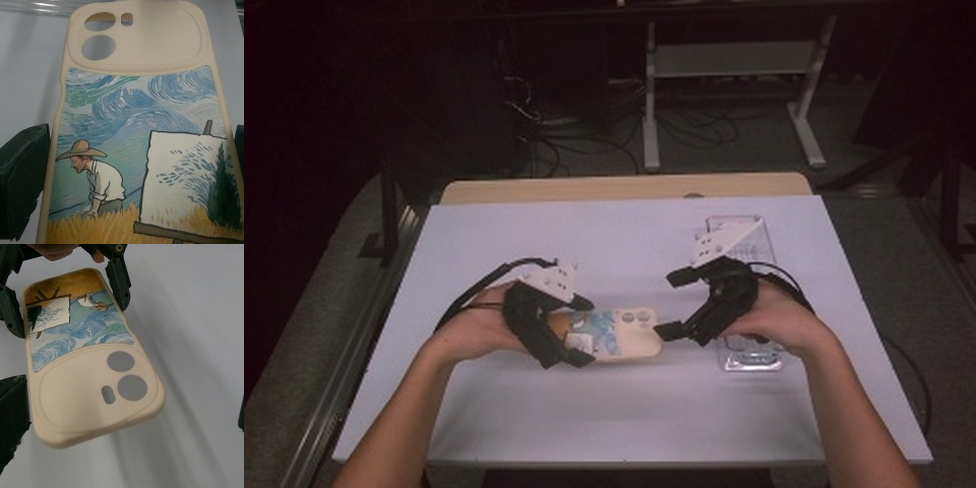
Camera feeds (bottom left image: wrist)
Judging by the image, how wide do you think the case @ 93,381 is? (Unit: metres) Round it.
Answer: 0.08 metres
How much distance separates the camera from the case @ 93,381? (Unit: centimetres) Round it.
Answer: 14 centimetres
